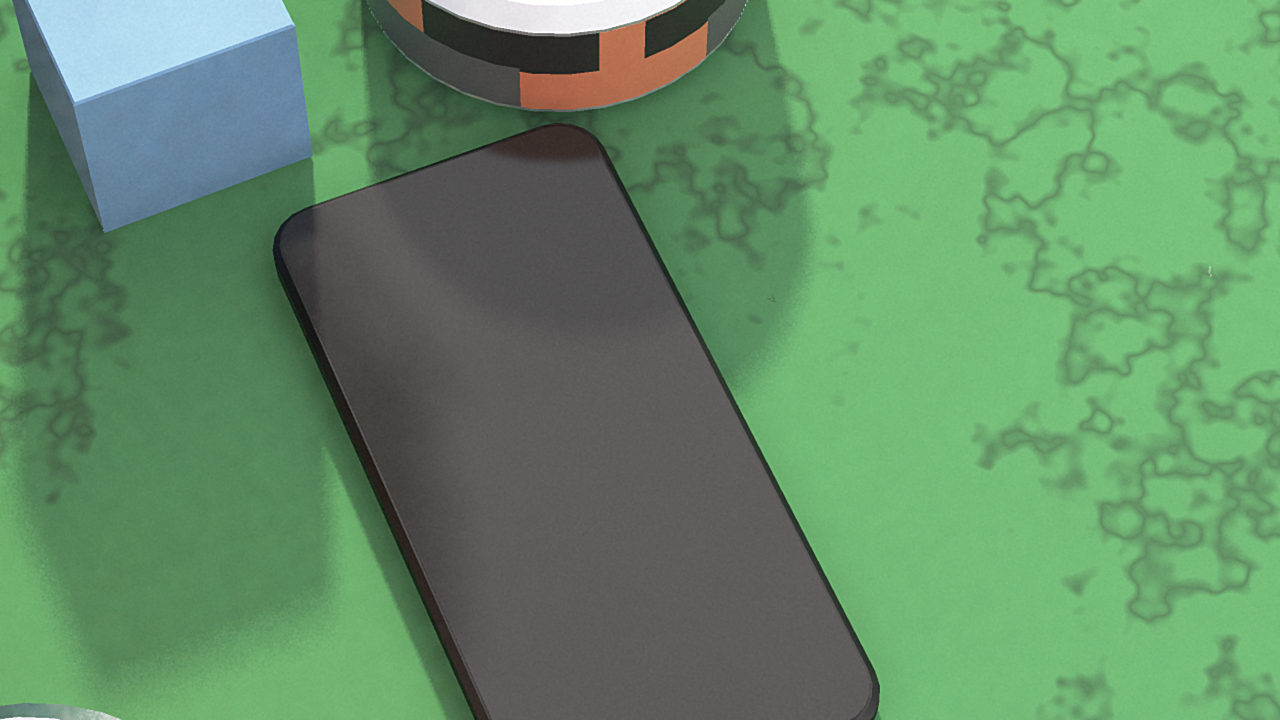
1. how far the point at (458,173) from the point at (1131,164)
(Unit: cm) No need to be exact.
14
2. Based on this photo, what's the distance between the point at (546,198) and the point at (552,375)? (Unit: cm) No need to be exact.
4
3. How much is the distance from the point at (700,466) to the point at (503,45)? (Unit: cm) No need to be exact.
10
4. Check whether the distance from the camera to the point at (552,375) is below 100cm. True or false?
True
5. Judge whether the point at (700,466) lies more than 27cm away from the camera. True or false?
True
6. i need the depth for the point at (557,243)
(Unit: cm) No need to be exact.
63
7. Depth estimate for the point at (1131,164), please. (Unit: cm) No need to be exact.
65
